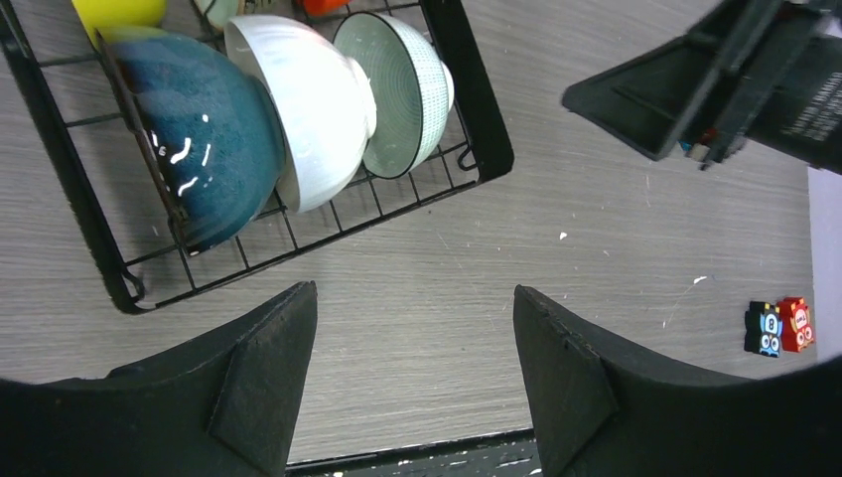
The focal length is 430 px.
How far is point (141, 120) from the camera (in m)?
0.181
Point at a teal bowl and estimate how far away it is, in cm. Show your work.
Position in the image: (203, 116)
Opposite edges: (166, 32), (247, 223)
Size in the image = √((247 - 166)² + (223 - 32)²) = 207 px
True size ≈ 9.9 cm
Distance = focal length · true size / size in the image = 430 · 9.9 / 207 = 20.6 cm
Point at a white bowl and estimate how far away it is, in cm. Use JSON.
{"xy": [314, 79], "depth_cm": 22.2}
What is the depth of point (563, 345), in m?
0.096
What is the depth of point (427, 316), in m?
0.375
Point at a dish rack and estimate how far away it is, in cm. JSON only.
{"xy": [475, 159], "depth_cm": 38.1}
